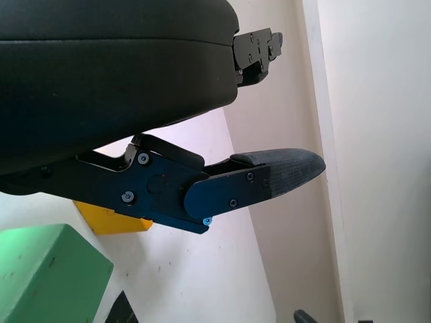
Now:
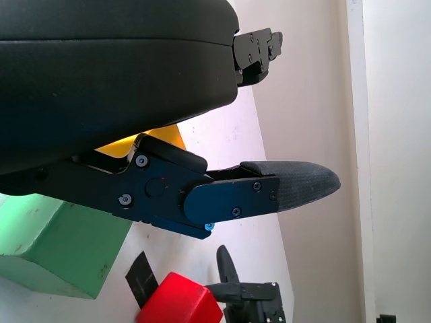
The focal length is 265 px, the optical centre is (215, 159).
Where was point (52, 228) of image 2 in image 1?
[30, 294]
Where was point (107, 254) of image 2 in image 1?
[88, 310]
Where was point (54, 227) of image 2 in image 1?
[33, 292]
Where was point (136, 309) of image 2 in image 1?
out of view
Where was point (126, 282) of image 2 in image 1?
out of view
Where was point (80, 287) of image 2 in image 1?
out of view
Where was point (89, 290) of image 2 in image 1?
out of view
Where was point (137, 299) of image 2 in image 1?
out of view
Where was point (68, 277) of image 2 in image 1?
out of view
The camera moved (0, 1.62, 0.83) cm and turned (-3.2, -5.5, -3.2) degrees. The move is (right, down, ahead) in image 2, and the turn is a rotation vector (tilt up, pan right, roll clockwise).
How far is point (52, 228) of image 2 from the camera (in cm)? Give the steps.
Match in image 1: (30, 294)
Lens distortion: small
Without the rotation = (30, 294) rotated by (3.2, 5.5, 3.2) degrees = (63, 260)
Disparity in y = 260 - 228 = 32 px
Pixels from centre = 260 - 159 = 101 px
Depth = (focal length · move down - pixels from centre · move ahead) / disparity = (265 · 1.62 - 101 · 0.83) / 32 = (429.3 - 83.83) / 32 = 345.47 / 32 = 10.8 cm
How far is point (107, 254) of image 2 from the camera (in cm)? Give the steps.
Match in image 1: (88, 310)
Lens distortion: small
Without the rotation = (88, 310) rotated by (3.2, 5.5, 3.2) degrees = (114, 279)
Disparity in y = 279 - 254 = 25 px
Pixels from centre = 279 - 159 = 120 px
Depth = (focal length · move down - pixels from centre · move ahead) / disparity = (265 · 1.62 - 120 · 0.83) / 25 = (429.3 - 99.6) / 25 = 329.7 / 25 = 13.2 cm
